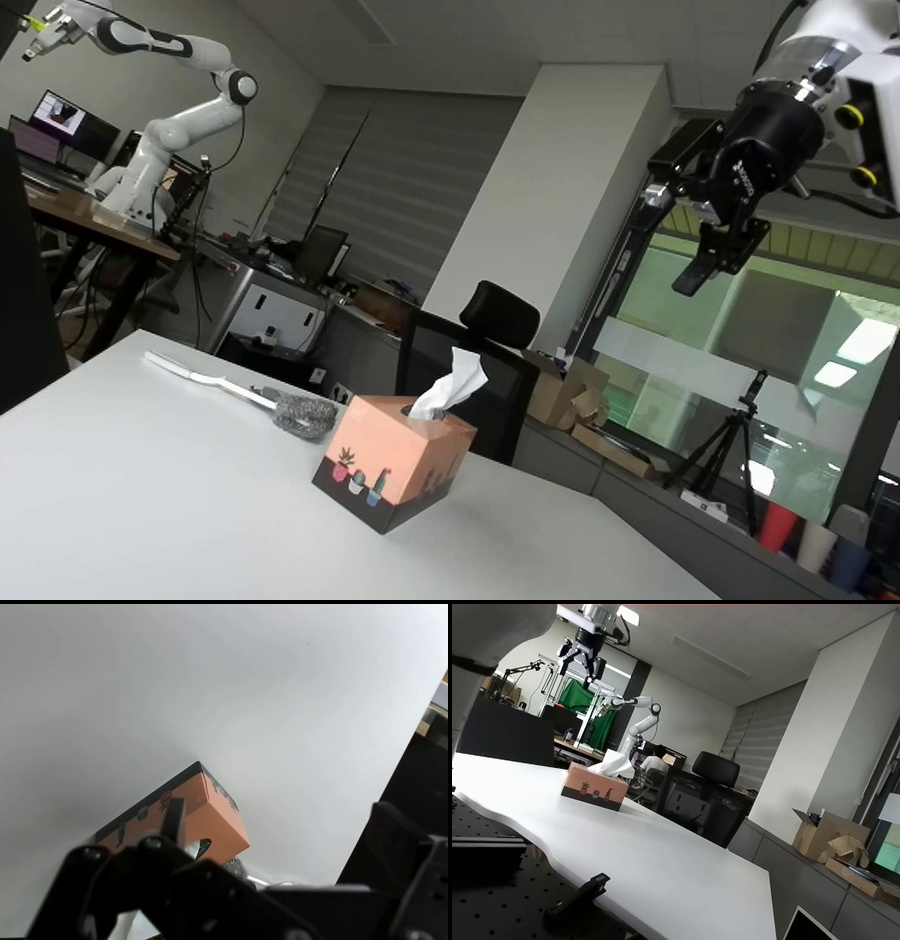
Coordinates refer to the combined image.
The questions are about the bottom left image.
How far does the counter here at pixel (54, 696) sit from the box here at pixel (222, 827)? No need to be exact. 31 cm
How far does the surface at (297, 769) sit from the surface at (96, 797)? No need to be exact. 36 cm
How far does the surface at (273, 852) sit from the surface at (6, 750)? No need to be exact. 54 cm
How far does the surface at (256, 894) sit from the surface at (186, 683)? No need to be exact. 46 cm
